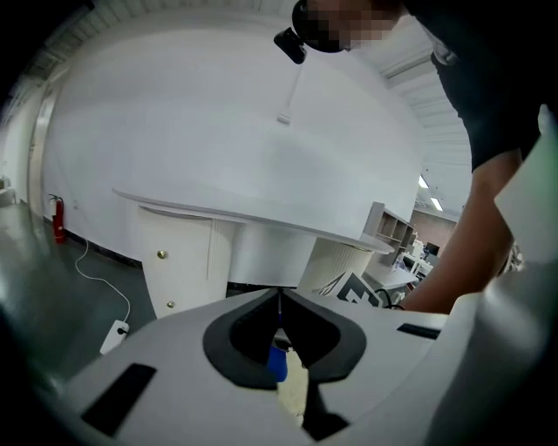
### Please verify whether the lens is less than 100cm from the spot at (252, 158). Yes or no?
Yes

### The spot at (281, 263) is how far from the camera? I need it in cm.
102.6cm

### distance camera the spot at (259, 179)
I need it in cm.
81.1cm

